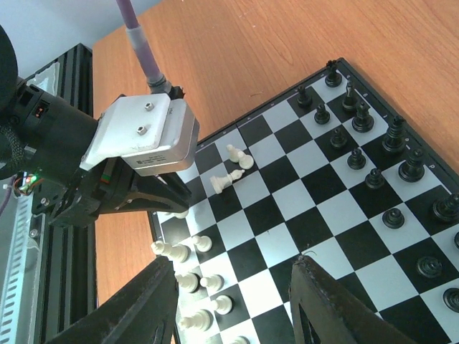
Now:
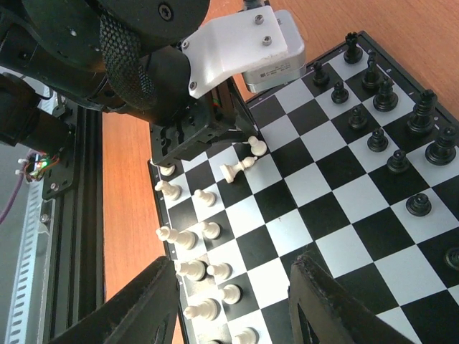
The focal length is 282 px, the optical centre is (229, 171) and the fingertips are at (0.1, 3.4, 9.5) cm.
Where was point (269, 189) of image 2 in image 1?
[258, 204]
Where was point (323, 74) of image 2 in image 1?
[307, 97]
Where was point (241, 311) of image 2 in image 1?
[233, 321]
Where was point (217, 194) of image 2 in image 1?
[209, 209]
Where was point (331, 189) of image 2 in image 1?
[315, 204]
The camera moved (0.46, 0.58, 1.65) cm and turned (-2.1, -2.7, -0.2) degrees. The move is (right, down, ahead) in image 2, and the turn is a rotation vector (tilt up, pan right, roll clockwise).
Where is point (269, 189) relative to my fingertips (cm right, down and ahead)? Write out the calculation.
In image 1: (258, 204)
Lens distortion: small
Corrected for the turn = (258, 204) rotated by (2.1, 2.7, 0.2) degrees = (271, 194)
Parallax in y = 194 - 189 = 5 px, too small to triangulate
Depth by eye ≈ 26.5 cm
Right of the camera = (x - centre x) * depth / focal length = (269 - 229) * 26.5 / 282 = 3.8 cm
Down from the camera = (y - centre y) * depth / focal length = (189 - 171) * 26.5 / 282 = 1.7 cm
Offset = (right, down, depth) - fingertips = (3.8, 1.7, 26.5) - (0.1, 3.4, 9.5) = (3.7, -1.7, 17.0) cm
Would closing now pinch that exact spot? no
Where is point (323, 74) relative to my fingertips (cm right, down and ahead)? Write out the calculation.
In image 1: (307, 97)
Lens distortion: small
Corrected for the turn = (307, 97) rotated by (2.1, 2.7, 0.2) degrees = (323, 85)
Parallax in y = 85 - 74 = 11 px
Pixels from centre = 85 - 171 = -86 px
Depth = (focal length * move down - pixels from centre * move ahead) / parallax = (282 * 0.58 - (-86) * 1.65) / 11 = (163.56 - (-141.9)) / 11 = 305.46 / 11 = 27.8 cm
Right of the camera = (x - centre x) * depth / focal length = (323 - 229) * 27.8 / 282 = 9.3 cm
Down from the camera = (y - centre y) * depth / focal length = (74 - 171) * 27.8 / 282 = -9.6 cm
Offset = (right, down, depth) - fingertips = (9.3, -9.6, 27.8) - (0.1, 3.4, 9.5) = (9.2, -13.0, 18.3) cm
Would closing now pinch that exact spot? no
